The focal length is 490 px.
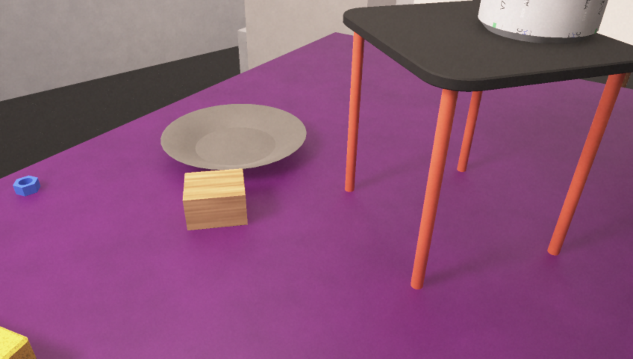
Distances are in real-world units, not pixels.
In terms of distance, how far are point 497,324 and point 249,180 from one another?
27.0 centimetres

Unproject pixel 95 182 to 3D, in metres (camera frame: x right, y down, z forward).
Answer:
(-0.223, 0.003, 0.491)

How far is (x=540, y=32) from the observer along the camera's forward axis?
32.2cm

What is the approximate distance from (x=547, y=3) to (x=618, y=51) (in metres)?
0.06

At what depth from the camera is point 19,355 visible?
0.29 meters

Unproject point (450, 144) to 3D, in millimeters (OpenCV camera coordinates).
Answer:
(158, -41, 571)

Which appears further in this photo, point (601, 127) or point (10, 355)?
point (601, 127)

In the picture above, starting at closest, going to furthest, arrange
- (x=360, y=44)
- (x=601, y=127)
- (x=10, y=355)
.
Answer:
(x=10, y=355) < (x=601, y=127) < (x=360, y=44)

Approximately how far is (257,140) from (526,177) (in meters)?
0.30

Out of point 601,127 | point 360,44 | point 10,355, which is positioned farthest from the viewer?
point 360,44

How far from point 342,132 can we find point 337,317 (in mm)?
294

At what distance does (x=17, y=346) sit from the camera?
0.934ft

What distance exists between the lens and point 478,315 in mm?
351

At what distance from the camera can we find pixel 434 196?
32.6 centimetres

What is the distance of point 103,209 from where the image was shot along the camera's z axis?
1.482 feet

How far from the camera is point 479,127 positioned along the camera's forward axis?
0.61 m

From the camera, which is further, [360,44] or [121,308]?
[360,44]

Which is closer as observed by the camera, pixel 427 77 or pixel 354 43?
pixel 427 77

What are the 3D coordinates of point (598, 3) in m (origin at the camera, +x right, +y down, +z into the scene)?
(0.183, -0.114, 0.316)

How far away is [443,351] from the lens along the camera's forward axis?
324mm

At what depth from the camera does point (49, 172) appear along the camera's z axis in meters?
0.51

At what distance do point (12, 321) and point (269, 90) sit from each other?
0.46 m

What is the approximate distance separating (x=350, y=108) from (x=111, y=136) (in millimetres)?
306
